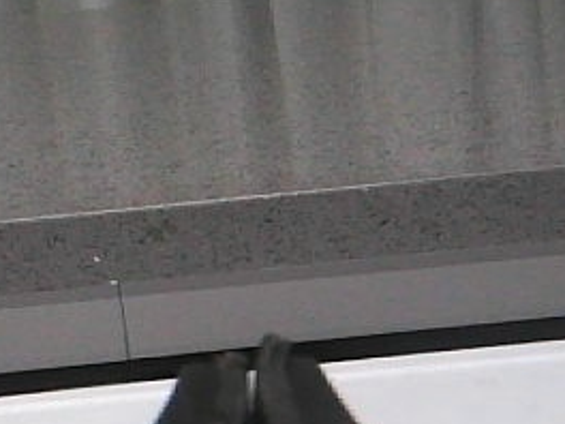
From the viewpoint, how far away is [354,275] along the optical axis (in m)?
0.529

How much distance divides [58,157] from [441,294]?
0.231m

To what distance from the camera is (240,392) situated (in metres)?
0.114

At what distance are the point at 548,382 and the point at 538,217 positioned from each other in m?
0.080

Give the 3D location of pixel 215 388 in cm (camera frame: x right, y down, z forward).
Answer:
(-0.7, 1.9, 11.4)

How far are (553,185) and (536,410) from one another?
108 mm

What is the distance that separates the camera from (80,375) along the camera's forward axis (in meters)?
0.554

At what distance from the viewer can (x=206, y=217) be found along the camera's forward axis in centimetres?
51.1

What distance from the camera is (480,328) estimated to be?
21.78 inches

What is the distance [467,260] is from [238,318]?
12.0 centimetres

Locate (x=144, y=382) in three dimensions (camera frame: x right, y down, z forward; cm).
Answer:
(-7.3, 8.9, 55.1)

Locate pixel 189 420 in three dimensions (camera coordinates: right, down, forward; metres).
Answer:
(-0.009, 0.021, 0.106)

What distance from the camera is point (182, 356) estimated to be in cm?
55.3

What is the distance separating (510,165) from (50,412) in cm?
25.9

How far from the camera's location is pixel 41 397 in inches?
21.20

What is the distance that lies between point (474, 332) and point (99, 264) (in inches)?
7.79

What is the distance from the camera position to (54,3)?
1.128m

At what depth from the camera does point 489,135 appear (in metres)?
0.570
